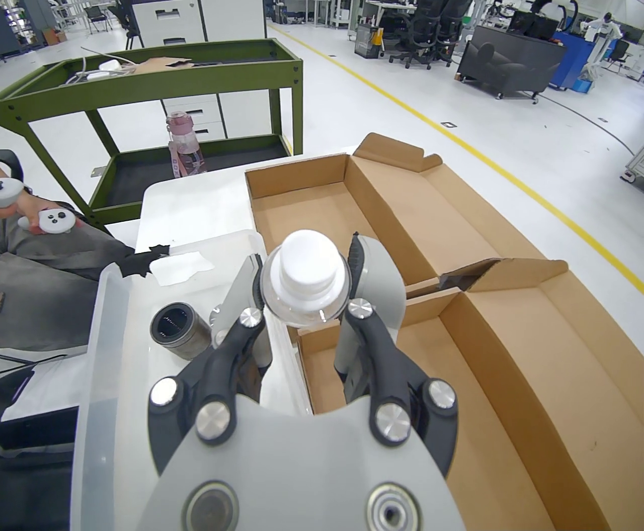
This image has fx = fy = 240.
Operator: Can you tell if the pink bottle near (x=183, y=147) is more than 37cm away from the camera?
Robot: yes
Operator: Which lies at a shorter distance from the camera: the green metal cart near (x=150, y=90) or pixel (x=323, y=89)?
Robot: the green metal cart near (x=150, y=90)
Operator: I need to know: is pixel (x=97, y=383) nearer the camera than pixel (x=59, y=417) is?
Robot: yes
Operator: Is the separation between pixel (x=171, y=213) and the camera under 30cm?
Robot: no
